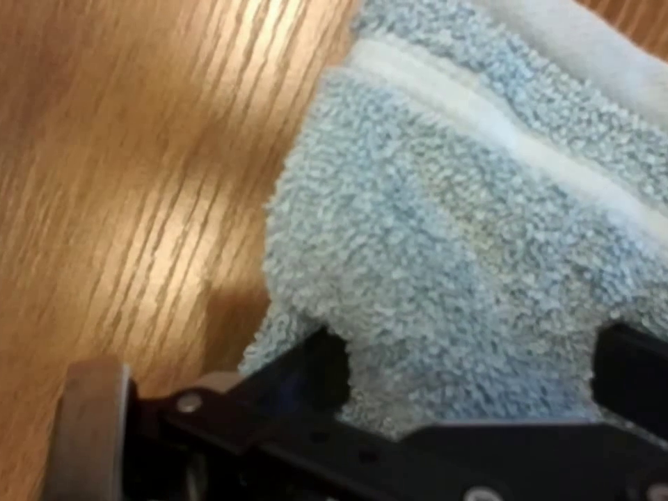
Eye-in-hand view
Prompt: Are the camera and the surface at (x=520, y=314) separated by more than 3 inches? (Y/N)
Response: Y

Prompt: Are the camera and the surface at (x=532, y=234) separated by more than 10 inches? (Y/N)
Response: N

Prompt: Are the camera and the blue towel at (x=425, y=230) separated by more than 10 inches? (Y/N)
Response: N

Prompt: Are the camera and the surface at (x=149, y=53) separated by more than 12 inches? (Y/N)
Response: N

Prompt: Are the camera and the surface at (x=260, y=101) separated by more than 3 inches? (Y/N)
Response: Y

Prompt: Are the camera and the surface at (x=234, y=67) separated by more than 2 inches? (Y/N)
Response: Y

